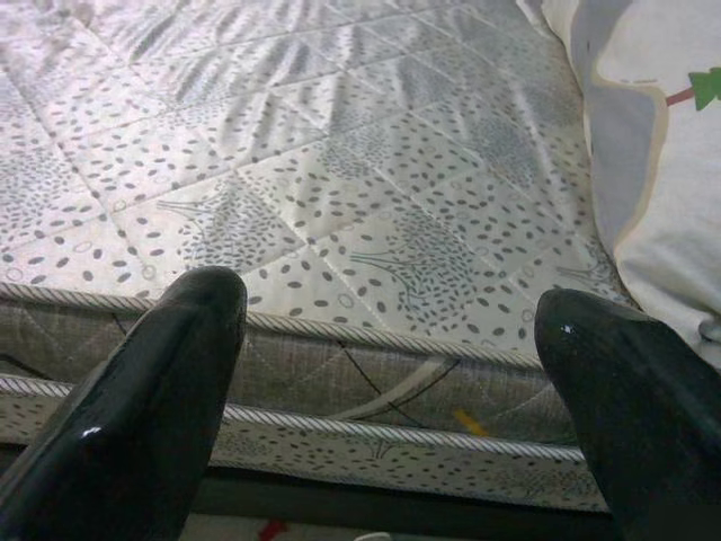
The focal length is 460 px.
the spot at (292, 197) range from camera (millimetres) ... 352
distance to the spot at (544, 453) minus distance to the spot at (175, 336) (millimetres) ... 246
distance from camera to the spot at (299, 77) (millimetres) ... 478
depth reading for the spot at (695, 367) (millimetres) ... 65
the spot at (607, 315) distance from lens (millimetres) ... 81
